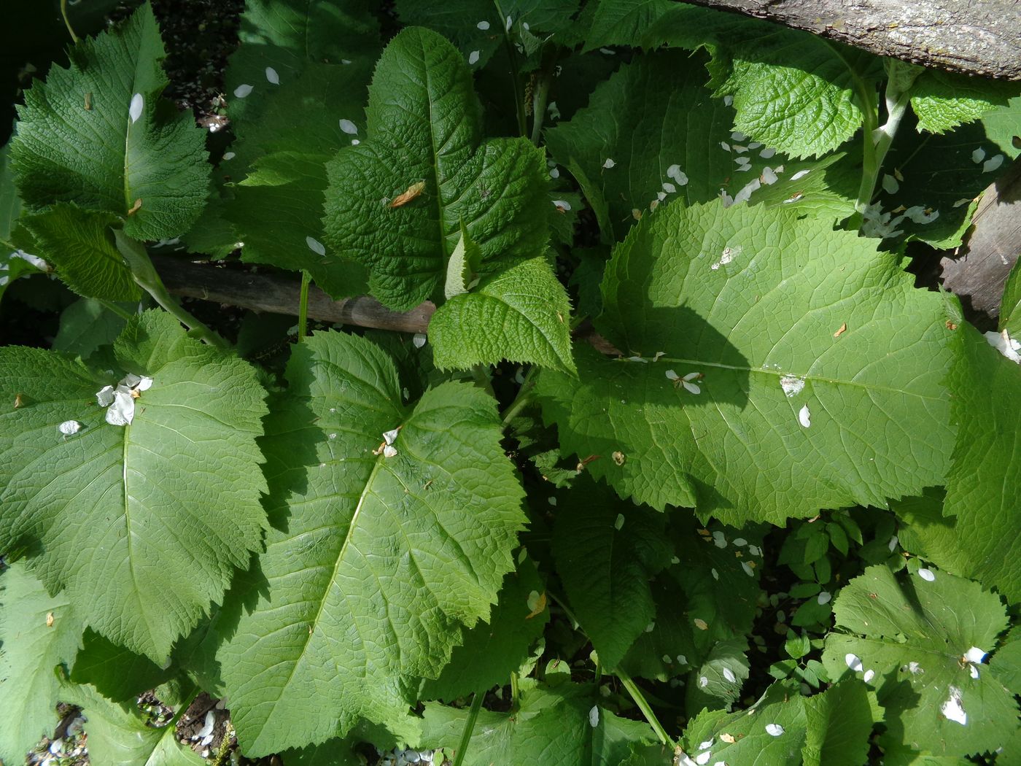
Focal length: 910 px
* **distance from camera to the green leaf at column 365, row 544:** 21.0 inches
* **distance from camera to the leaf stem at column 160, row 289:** 23.7 inches
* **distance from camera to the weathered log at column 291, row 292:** 26.3 inches
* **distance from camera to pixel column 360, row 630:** 20.9 inches
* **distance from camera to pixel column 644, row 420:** 21.9 inches
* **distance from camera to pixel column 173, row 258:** 27.4 inches
